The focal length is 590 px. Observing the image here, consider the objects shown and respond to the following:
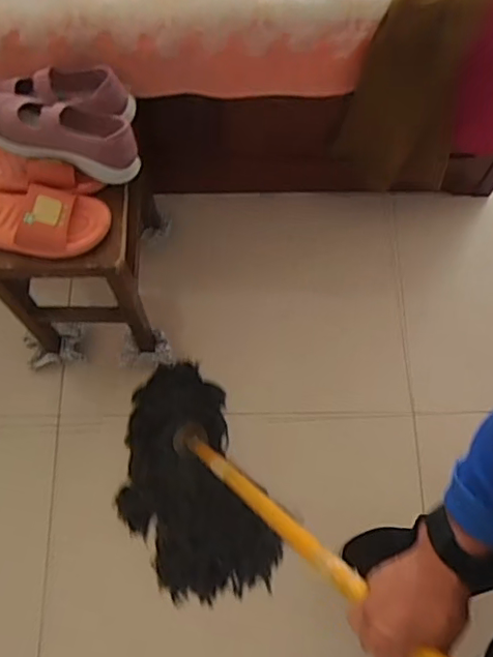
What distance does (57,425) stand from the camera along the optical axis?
135.3 centimetres

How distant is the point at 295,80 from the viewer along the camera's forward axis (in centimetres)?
111.8

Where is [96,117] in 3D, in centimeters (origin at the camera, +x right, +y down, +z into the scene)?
(-22.8, -31.9, 91.8)

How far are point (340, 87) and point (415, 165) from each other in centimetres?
31.6

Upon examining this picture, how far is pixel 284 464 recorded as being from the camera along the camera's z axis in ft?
4.409

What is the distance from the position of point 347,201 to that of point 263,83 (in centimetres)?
63.1

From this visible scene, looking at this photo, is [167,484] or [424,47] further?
[167,484]

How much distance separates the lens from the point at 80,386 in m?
1.341

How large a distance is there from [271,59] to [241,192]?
1.613ft

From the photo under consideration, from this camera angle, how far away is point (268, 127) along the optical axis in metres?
1.275

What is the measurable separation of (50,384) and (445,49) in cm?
103.2

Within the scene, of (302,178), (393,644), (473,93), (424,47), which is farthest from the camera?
(302,178)

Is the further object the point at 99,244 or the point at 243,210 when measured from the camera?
the point at 243,210

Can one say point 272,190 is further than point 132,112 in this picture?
Yes

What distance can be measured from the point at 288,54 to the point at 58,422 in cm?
91.0

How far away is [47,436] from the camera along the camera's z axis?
53.36 inches

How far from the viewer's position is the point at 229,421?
51.24 inches

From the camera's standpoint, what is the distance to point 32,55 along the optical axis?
3.579 feet

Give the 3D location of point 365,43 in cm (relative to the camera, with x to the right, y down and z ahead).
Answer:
(20.3, -48.6, 104.3)

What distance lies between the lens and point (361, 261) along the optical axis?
1.898m

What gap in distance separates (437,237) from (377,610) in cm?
157.0

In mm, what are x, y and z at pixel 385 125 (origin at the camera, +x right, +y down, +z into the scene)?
(286, -414, 1239)

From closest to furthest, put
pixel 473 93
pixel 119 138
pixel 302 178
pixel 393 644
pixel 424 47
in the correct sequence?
pixel 393 644, pixel 119 138, pixel 424 47, pixel 473 93, pixel 302 178
